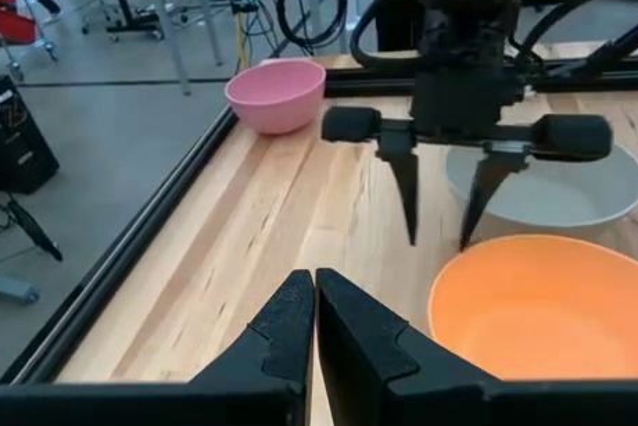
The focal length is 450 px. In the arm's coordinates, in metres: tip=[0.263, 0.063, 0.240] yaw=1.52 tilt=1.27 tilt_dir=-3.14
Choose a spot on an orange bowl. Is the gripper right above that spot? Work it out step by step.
Orange bowl: pixel (552, 311)
Spot straight below the gripper: below the picture
Error right in the picture ≈ 0.182 m
Error up in the picture ≈ 0.168 m
Picture right, in the arm's axes = (cos(yaw), sin(yaw)) = (cos(1.52), sin(1.52)) = (0.051, 0.999)
Picture up, in the arm's axes = (-sin(yaw), cos(yaw)) = (-0.999, 0.051)
Move = error right × picture right + error up × picture up = 0.182 × (0.051, 0.999) + 0.168 × (-0.999, 0.051) = (-0.159, 0.190) m
New position = tip + move = (0.263, 0.063) + (-0.159, 0.190) = (0.104, 0.253) m
Distance to move = √((-0.159)² + 0.190²) = 0.248 m
Lined up (within 0.02 m)? 0.248 ≥ 0.02, so no
